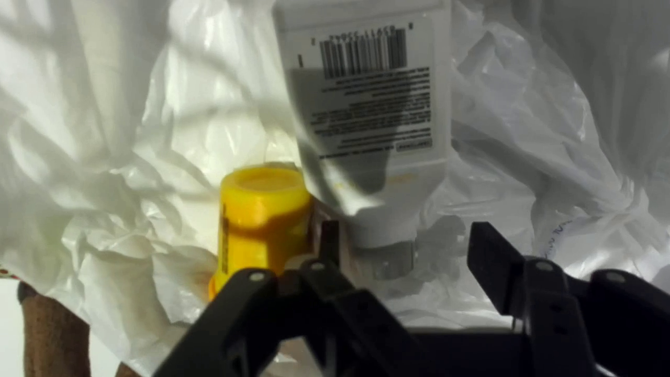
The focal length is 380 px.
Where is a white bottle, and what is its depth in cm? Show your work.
Location: (366, 59)
Edge pixels: (298, 139), (449, 139)
Span in pixels = 449 - 298 = 151 px
True span ~ 5.2 cm
Depth = focal length * true span / span in pixels = 380 * 5.2 / 151 = 13.1 cm
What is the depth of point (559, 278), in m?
0.116
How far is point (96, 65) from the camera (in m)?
0.146
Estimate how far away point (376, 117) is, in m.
0.128
